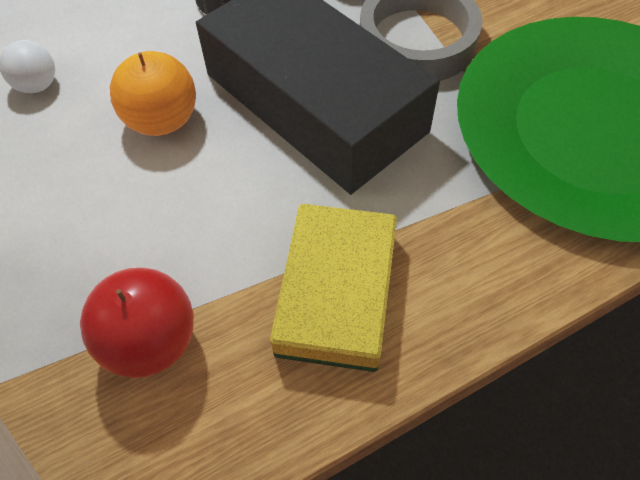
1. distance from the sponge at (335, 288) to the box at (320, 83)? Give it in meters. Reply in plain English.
Straight-line distance, the sponge at (335, 288) to the box at (320, 83): 0.144 meters.
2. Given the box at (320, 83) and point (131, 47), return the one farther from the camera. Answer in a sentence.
Of the box at (320, 83) and point (131, 47), the one with the larger depth is point (131, 47).
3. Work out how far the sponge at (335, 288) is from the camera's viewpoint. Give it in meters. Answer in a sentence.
The sponge at (335, 288) appears at a camera distance of 0.379 meters.
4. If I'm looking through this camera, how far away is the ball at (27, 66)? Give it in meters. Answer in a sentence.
Along the camera's viewing axis, the ball at (27, 66) is 0.473 meters out.
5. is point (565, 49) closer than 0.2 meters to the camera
no
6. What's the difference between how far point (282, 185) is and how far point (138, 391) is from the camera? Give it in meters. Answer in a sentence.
Seen from the camera, point (282, 185) lies further off than point (138, 391) by about 0.076 meters.
